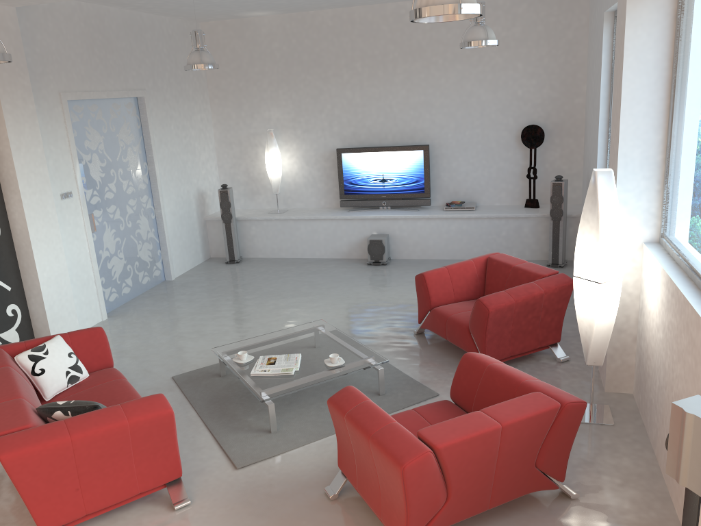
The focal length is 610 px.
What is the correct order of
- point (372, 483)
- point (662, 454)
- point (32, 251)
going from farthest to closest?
point (32, 251) > point (662, 454) > point (372, 483)

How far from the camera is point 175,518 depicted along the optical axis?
3.61 meters

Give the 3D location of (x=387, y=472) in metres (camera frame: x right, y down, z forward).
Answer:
(0.18, 1.04, 3.01)

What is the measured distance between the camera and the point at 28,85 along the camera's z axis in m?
5.69

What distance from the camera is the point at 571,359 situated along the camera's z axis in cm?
531

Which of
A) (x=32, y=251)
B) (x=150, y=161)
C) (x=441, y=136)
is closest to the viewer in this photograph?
(x=32, y=251)

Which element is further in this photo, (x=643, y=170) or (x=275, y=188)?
(x=275, y=188)

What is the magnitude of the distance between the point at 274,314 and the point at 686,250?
4.35m

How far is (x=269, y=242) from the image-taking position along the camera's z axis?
9210mm

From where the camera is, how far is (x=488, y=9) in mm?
8078

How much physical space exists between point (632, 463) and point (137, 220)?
248 inches

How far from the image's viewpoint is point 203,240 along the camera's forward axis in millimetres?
9311

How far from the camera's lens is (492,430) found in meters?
3.00

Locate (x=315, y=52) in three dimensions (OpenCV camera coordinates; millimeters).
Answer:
(-512, -3059, 8823)

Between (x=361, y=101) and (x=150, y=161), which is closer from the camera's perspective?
(x=150, y=161)

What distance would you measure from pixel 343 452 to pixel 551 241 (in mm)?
5132

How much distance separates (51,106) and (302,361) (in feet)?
12.6

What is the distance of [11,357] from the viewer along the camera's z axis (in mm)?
4500

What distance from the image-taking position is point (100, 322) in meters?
6.97

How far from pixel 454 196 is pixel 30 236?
558 cm

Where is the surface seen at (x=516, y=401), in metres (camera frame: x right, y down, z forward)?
(0.88, 0.74, 3.23)

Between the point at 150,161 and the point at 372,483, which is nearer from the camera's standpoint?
the point at 372,483

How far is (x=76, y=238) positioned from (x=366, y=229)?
387 centimetres
